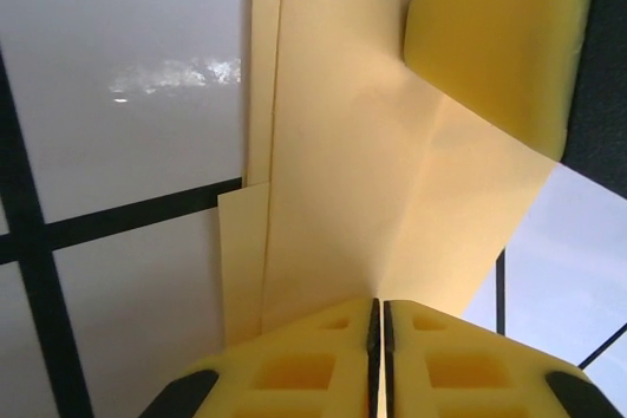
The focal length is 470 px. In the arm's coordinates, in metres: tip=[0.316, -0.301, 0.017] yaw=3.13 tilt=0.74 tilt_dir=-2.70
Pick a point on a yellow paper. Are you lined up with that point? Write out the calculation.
Yellow paper: pixel (399, 194)
Spot straight below the gripper: (358, 305)
Offset right in the picture ≈ 0.011 m
Offset up in the picture ≈ 0.023 m
Picture right, in the arm's axes = (cos(yaw), sin(yaw)) = (cos(3.13), sin(3.13)) = (-1.000, 0.012)
Picture up, in the arm's axes = (-sin(yaw), cos(yaw)) = (-0.012, -1.000)
Move = offset right × picture right + offset up × picture up = 0.011 × (-1.000, 0.012) + 0.023 × (-0.012, -1.000) = (-0.011, -0.023) m
Goal = tip + move = (0.316, -0.301) + (-0.011, -0.023) = (0.305, -0.324) m
Length of the move = √((-0.011)² + (-0.023)²) = 0.025 m
Lined up (within 0.02 m)? 0.025 ≥ 0.02, so no
